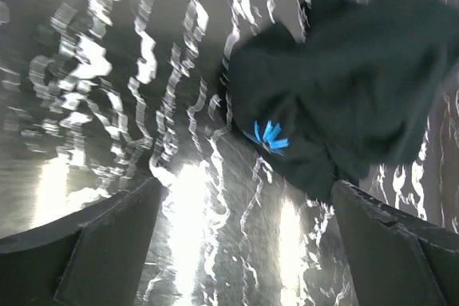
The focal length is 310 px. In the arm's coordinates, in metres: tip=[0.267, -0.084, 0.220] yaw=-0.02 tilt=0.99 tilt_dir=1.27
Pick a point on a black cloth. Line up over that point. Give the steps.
Black cloth: pixel (349, 92)
Where the gripper would land: (173, 174)
Gap right in the picture ≈ 0.160 m
Gap up in the picture ≈ 0.088 m
Picture right, in the arm's axes = (cos(yaw), sin(yaw)) = (cos(-0.02), sin(-0.02)) = (1.000, -0.020)
Picture up, in the arm's axes = (-sin(yaw), cos(yaw)) = (0.020, 1.000)
Move = gap right · picture right + gap up · picture up = 0.160 · (1.000, -0.020) + 0.088 · (0.020, 1.000) = (0.162, 0.085) m
Target = tip + move = (0.267, -0.084) + (0.162, 0.085) = (0.429, 0.001) m
Distance to move = √(0.162² + 0.085²) = 0.183 m
Lined up before moving (within 0.02 m)? 0.183 ≥ 0.02, so no
